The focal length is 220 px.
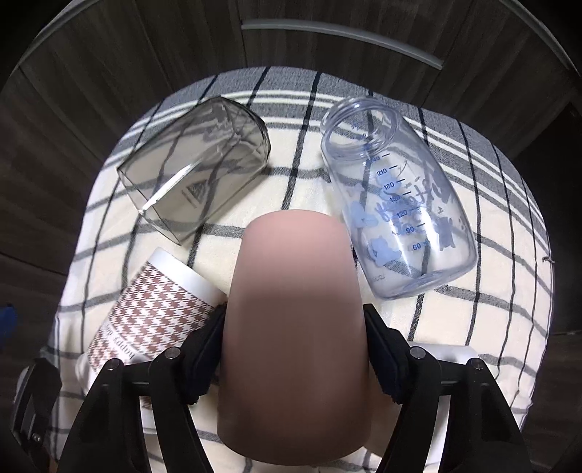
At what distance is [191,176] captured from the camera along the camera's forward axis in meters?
0.115

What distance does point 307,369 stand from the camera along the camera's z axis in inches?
2.67

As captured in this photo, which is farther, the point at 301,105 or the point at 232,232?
the point at 301,105

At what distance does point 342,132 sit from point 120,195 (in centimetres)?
20.1

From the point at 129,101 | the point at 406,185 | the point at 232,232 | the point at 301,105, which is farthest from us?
the point at 129,101

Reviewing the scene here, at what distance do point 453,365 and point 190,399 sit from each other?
0.318ft

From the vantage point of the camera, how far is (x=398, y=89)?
0.505 meters

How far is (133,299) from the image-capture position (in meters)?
0.088

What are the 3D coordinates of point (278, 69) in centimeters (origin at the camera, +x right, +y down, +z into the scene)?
(-2.0, -22.3, 21.1)

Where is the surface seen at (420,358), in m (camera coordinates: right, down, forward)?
(0.046, 0.039, 0.065)

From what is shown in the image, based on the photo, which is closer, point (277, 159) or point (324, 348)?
point (324, 348)

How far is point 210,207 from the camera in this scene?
0.147m

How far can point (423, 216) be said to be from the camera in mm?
98

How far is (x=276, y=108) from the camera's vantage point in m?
0.188

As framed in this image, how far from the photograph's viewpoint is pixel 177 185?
0.110 meters

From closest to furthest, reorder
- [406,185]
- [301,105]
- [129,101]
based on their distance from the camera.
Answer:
[406,185]
[301,105]
[129,101]

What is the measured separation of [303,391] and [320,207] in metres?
0.124

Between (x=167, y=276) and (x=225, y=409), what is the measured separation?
0.216ft

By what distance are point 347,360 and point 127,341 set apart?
97mm

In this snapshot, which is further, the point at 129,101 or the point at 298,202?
the point at 129,101

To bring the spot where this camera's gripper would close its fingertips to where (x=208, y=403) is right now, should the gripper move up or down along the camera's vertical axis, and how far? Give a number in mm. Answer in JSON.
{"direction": "down", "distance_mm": 70}

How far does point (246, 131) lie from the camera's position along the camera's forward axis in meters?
0.120

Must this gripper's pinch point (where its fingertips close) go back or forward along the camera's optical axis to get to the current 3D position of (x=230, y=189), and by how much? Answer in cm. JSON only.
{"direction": "forward", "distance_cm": 1.9}

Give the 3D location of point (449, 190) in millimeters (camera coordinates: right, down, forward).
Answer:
(83, -32, 96)

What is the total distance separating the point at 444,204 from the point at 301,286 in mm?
85

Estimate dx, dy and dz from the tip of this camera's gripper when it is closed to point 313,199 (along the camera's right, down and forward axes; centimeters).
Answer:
(1.2, -7.3, 3.2)

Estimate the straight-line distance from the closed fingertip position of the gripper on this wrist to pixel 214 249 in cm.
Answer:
7.2
